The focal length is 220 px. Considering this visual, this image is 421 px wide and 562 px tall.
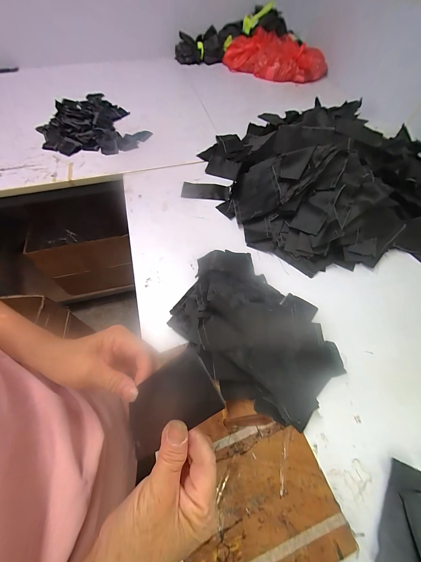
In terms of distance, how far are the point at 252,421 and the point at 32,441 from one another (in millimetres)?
237

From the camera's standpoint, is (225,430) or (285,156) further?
(285,156)

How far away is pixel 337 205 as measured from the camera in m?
0.417

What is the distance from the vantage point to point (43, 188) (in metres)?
0.589

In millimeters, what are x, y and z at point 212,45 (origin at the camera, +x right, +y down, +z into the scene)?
(10, -1087, 1024)

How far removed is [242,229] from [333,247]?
18.2 cm

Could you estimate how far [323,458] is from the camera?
28.2cm

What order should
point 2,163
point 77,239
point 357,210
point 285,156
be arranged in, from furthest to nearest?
1. point 77,239
2. point 2,163
3. point 285,156
4. point 357,210

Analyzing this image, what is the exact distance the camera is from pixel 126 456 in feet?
0.857

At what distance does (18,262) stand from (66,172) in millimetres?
826

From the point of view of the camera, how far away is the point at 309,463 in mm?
272

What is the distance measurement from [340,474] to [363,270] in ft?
1.077

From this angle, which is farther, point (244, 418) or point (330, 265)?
point (330, 265)

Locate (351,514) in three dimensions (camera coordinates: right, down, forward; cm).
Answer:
(16.3, 26.9, 25.7)

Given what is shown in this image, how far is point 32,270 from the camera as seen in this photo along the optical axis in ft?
3.765

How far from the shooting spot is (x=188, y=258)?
1.460 ft

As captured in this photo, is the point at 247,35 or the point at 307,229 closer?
the point at 307,229

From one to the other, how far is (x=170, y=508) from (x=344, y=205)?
482 millimetres

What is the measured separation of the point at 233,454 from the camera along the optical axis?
0.276 metres

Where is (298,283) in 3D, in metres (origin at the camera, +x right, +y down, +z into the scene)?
(0.165, 0.005, 0.414)

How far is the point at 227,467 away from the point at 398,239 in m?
0.504

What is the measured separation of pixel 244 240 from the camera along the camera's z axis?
46.3 cm

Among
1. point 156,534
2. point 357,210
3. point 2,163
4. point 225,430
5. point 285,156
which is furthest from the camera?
point 2,163
